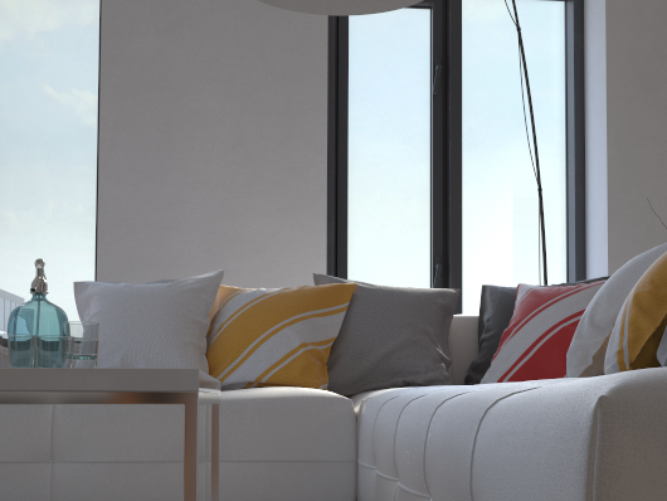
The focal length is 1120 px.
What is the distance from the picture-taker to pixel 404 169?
5.57 m

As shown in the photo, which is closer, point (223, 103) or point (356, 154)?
point (223, 103)

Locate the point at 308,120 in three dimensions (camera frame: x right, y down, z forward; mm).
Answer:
(-107, -582, 5091)

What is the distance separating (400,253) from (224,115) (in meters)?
1.11

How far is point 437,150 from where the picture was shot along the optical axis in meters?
5.54

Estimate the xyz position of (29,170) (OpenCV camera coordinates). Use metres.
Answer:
(-1.44, -0.37, 5.44)

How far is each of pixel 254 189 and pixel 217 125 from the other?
330 millimetres

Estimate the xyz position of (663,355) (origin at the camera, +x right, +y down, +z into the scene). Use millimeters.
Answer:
(705, 223, 2337)

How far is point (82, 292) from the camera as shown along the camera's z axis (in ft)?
13.1

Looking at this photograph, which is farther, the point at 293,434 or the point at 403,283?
the point at 403,283

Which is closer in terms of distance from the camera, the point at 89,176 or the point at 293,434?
the point at 293,434

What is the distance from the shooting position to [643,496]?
3.17 ft

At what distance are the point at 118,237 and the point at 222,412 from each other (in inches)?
80.3

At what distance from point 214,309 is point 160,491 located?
3.50 feet

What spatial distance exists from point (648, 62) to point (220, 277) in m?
2.47

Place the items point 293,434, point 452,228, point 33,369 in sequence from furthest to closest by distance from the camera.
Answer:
point 452,228 → point 293,434 → point 33,369

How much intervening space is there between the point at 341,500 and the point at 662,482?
7.12 ft

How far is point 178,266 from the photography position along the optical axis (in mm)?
4961

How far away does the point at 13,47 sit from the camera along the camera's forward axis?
217 inches

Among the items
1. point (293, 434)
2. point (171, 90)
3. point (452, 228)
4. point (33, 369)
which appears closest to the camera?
point (33, 369)

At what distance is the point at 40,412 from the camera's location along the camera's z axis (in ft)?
10.0

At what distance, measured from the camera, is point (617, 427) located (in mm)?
984

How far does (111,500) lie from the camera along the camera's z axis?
302cm
